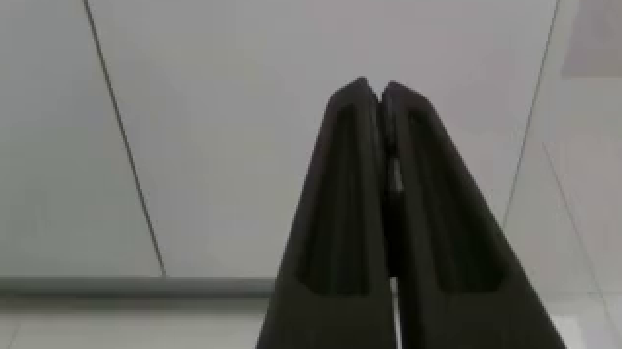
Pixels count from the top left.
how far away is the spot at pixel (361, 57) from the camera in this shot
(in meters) The depth is 0.539 meters.
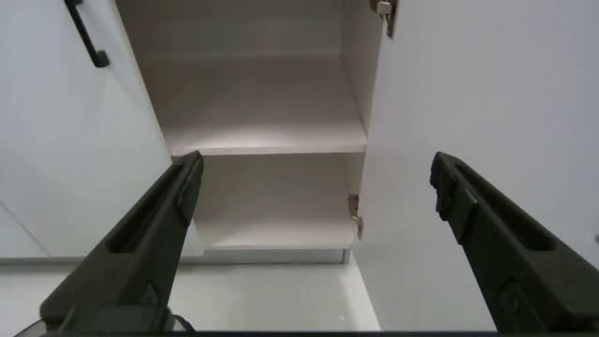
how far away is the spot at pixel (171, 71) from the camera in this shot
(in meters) The depth is 0.810 meters.
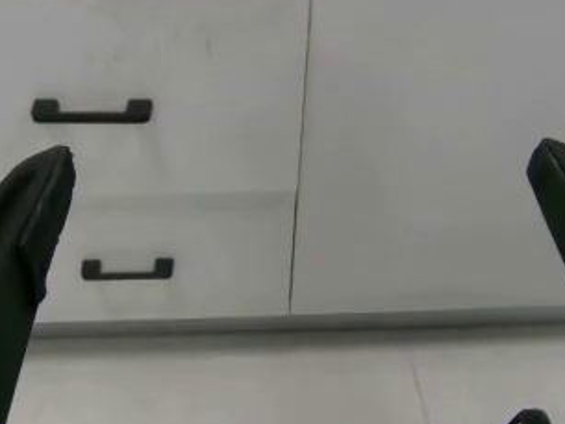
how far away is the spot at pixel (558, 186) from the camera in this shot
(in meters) The depth is 0.119 meters.
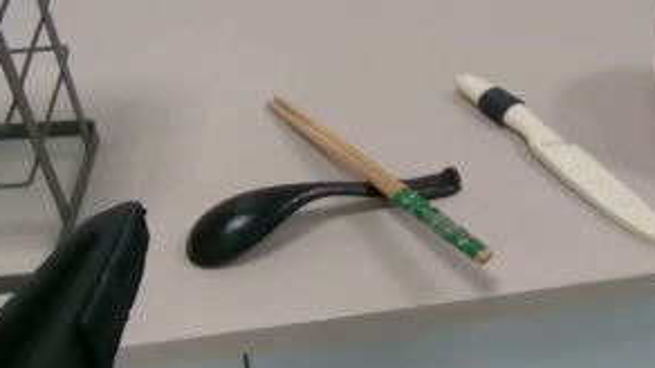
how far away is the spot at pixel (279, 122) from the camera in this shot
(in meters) The depth is 0.506 meters.
